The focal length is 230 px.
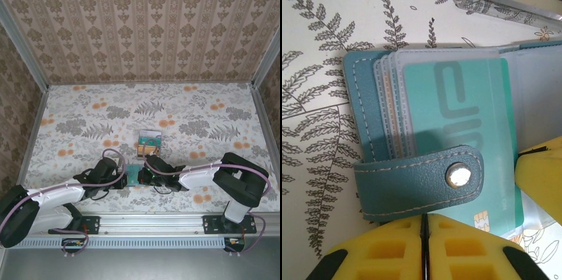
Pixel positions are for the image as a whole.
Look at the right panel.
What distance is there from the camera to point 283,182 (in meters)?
0.078

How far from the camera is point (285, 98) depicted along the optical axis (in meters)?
0.080

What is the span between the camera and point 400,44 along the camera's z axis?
101mm

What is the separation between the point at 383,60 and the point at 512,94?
3.06 inches

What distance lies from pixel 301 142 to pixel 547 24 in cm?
16.2

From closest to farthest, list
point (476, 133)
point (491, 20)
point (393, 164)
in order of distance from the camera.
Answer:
1. point (393, 164)
2. point (476, 133)
3. point (491, 20)

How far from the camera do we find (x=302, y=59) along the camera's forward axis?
0.082m

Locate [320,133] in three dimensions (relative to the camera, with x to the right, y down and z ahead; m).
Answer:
(-0.038, -0.002, 0.084)

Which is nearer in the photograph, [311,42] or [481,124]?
[311,42]

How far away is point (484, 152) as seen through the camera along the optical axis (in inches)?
4.19

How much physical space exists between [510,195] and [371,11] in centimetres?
10.6

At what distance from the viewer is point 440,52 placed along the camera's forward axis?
96 mm

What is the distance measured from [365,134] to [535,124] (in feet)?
0.338

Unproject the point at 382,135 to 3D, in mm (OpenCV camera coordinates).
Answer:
(-15, -2, 87)

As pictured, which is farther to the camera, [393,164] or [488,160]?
[488,160]

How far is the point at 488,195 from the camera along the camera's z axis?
0.107 meters

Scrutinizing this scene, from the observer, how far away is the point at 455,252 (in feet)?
0.228
